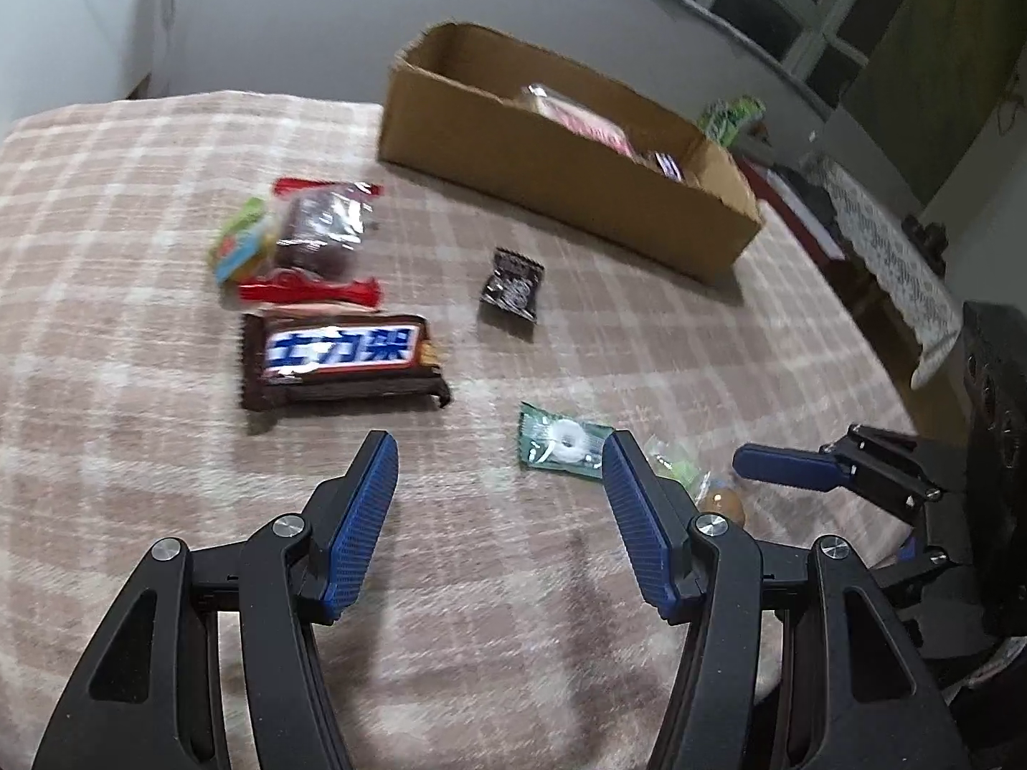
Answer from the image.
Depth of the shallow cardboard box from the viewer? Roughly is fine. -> 0.23 m.
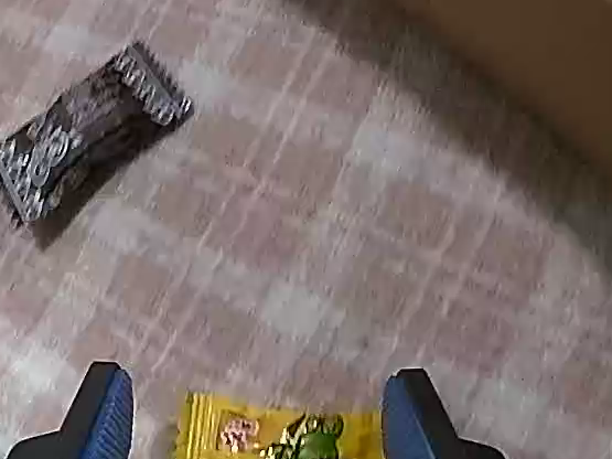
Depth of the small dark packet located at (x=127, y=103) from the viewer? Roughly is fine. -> 0.16 m.
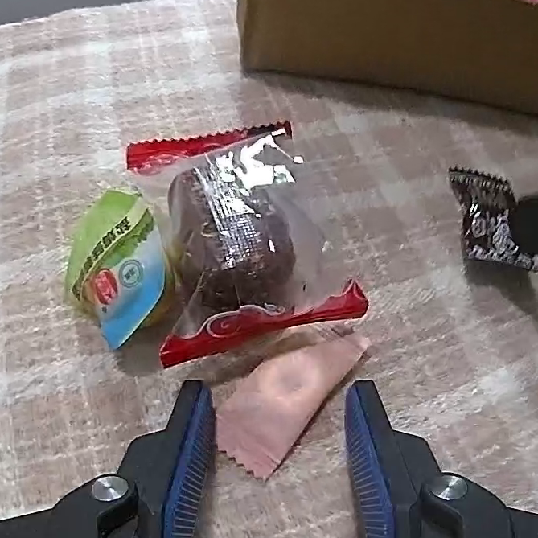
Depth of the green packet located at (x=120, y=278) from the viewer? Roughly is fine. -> 0.12 m.
